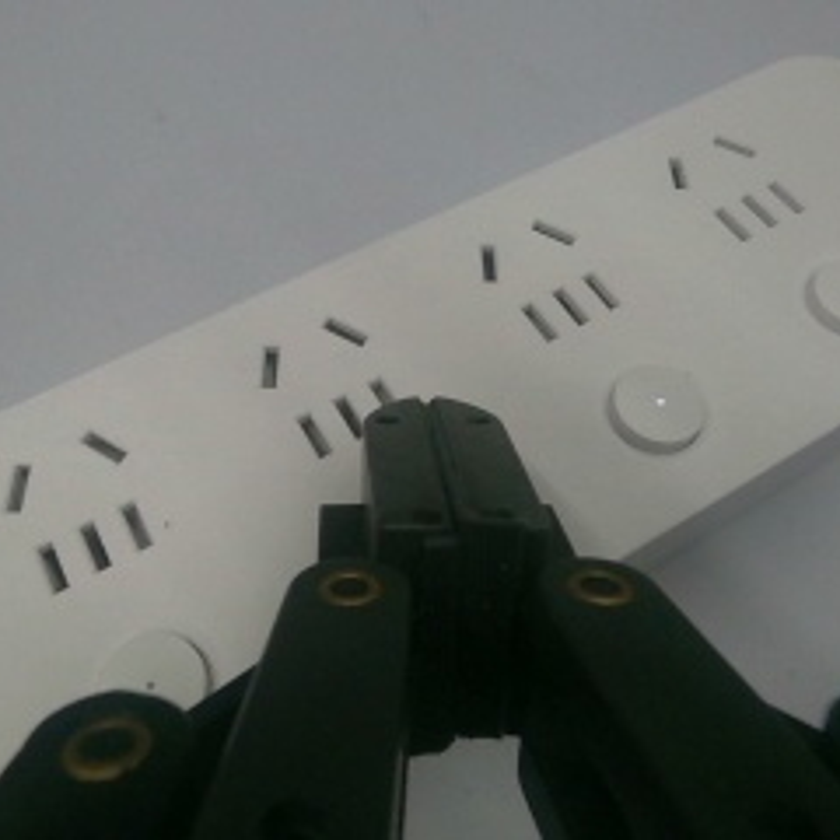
Planning a pinch grasp on the round button: how wide is it? Tell me briefly.
Answer: About 0.015 meters.
distance camera the round button
Tell me briefly.
Answer: It's 0.117 meters away.
